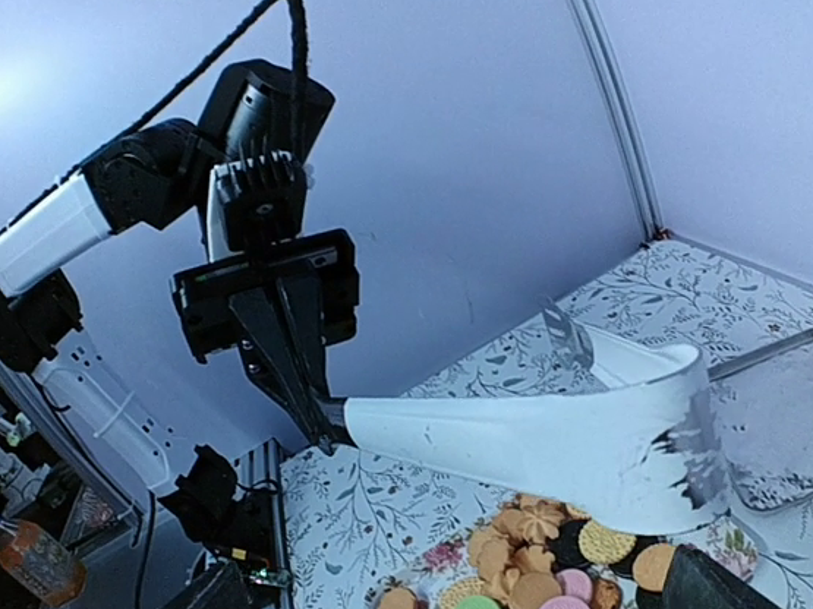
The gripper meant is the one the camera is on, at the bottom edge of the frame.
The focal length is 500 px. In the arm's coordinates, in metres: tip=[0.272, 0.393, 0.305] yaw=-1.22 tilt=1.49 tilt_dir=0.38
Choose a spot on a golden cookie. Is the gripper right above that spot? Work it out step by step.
Golden cookie: at (605, 546)
Spot straight below the gripper: below the image
Offset right in the image ≈ 0.018 m
Offset up in the image ≈ 0.174 m
Image right, in the arm's axes = (cos(yaw), sin(yaw)) = (cos(-1.22), sin(-1.22)) = (0.344, -0.939)
Image up, in the arm's axes = (-sin(yaw), cos(yaw)) = (0.939, 0.344)
Move = offset right × image right + offset up × image up = 0.018 × (0.344, -0.939) + 0.174 × (0.939, 0.344) = (0.170, 0.043) m
Target = tip + move = (0.272, 0.393) + (0.170, 0.043) = (0.442, 0.436) m
Distance to move = √(0.170² + 0.043²) = 0.175 m
Lined up (within 0.02 m)? 0.175 ≥ 0.02, so no
